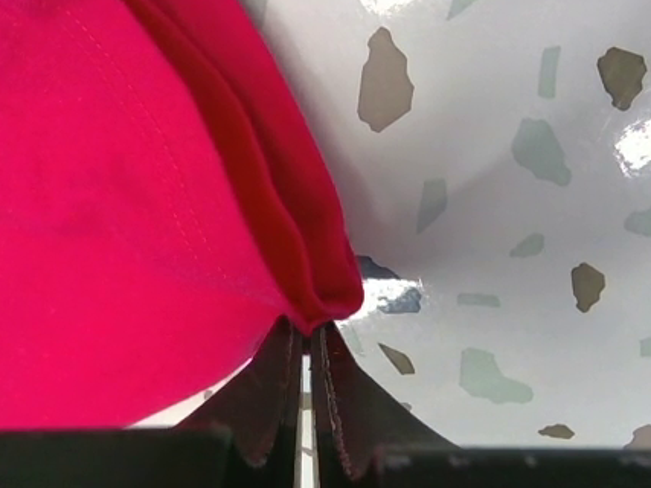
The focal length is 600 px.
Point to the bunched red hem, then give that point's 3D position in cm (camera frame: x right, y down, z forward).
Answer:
[316,272], at (-0.2, 0.7, 15.4)

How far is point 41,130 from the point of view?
16.7 cm

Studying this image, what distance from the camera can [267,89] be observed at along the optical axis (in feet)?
0.471

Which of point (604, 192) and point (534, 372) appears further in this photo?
point (534, 372)

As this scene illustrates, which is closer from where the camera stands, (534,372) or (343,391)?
(343,391)

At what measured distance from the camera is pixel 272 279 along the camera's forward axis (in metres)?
0.154

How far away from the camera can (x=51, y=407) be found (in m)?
0.217

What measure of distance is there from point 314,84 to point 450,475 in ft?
0.403

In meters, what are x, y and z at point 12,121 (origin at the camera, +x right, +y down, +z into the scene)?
(-0.089, -0.035, 0.168)

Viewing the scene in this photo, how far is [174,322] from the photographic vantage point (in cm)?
18.2

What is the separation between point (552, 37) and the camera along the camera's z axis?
0.125m

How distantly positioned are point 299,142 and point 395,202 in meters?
0.028

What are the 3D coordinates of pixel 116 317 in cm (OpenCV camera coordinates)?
(-6.7, 2.4, 18.9)

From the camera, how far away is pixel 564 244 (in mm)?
142

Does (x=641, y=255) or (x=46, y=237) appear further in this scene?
(x=46, y=237)

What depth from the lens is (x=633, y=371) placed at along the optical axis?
5.90 inches

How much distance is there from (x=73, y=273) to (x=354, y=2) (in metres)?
0.119

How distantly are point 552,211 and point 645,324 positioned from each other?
36mm
